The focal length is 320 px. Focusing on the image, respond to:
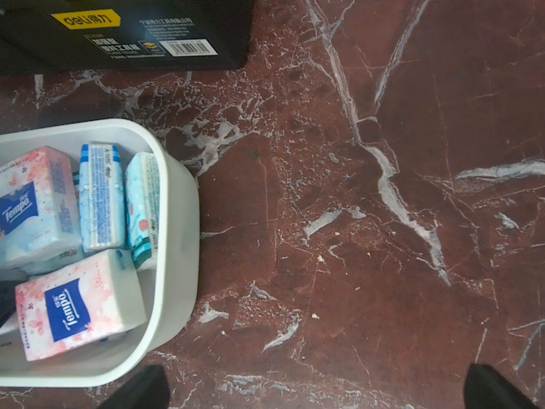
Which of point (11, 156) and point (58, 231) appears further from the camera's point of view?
point (11, 156)

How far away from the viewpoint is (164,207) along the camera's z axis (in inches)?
8.57

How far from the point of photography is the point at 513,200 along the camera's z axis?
0.678 ft

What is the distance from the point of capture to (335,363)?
22.9 cm

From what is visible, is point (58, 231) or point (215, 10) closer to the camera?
point (215, 10)

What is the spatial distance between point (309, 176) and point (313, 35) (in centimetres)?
12.1

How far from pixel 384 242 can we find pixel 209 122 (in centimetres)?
18.3

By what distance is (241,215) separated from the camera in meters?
0.272

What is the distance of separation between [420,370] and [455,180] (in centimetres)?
13.0

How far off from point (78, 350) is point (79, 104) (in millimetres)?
221

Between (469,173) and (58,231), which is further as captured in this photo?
(58,231)

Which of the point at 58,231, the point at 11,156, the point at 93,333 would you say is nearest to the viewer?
the point at 93,333

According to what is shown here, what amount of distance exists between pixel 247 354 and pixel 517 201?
0.227 meters

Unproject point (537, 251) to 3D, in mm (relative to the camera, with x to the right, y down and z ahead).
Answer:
(184, 30, 197)

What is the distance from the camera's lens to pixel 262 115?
0.921 feet

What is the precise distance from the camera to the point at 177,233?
0.764 ft

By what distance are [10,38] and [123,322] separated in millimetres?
246

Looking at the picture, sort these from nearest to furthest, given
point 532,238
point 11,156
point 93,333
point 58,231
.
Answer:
point 532,238 < point 93,333 < point 58,231 < point 11,156

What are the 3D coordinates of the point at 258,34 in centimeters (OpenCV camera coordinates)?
(-1.1, -14.6, 29.5)

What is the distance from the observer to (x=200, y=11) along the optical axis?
222 mm

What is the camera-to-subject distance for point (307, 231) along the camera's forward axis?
25.1 cm

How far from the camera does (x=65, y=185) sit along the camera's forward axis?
271 mm

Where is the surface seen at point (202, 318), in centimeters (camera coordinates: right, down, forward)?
(-5.4, 8.6, 26.7)
